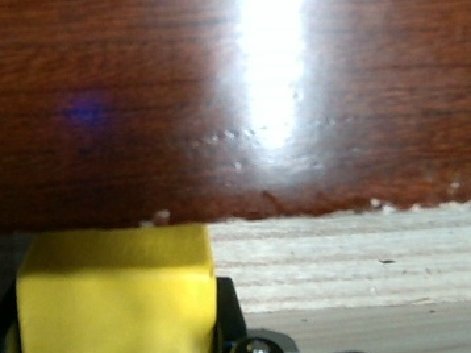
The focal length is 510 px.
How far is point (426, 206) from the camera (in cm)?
10.1
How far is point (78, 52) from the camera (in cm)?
9.3
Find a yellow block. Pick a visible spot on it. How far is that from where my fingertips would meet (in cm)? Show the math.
Where the fingertips would meet: at (127, 304), depth: about 16.4 cm
Yellow block: at (115, 304), depth: about 12.6 cm
Ahead = object depth - fingertip depth = 12.6 - 16.4 = -3.8 cm
Right of the fingertips: about -0.1 cm
Down from the fingertips: about -1.4 cm
Distance = sqrt(ahead^2 + right^2 + down^2) = sqrt((-3.8)^2 + (-0.1)^2 + (-1.4)^2) = 4.1 cm
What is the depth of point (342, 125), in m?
0.098
